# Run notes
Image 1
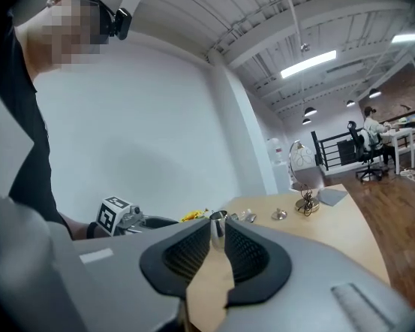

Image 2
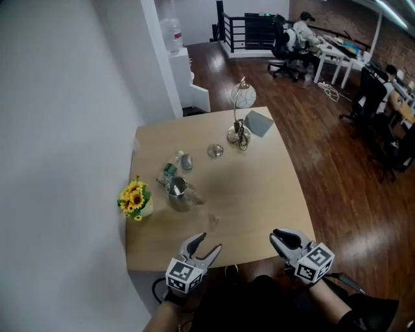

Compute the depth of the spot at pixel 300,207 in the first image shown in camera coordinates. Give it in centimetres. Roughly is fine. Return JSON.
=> {"value_cm": 50}
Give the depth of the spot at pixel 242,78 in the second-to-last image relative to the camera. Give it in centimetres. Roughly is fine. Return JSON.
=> {"value_cm": 227}
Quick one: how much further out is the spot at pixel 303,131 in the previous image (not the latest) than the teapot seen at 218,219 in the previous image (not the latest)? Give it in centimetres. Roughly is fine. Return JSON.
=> {"value_cm": 373}
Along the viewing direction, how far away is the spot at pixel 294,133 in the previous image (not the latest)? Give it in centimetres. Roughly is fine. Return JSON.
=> {"value_cm": 455}
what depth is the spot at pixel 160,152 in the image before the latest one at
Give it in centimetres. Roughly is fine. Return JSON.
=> {"value_cm": 79}
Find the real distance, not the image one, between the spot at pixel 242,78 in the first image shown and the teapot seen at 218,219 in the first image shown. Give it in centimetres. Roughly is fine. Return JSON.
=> {"value_cm": 307}
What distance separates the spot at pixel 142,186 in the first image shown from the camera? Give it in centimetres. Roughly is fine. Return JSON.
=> {"value_cm": 67}
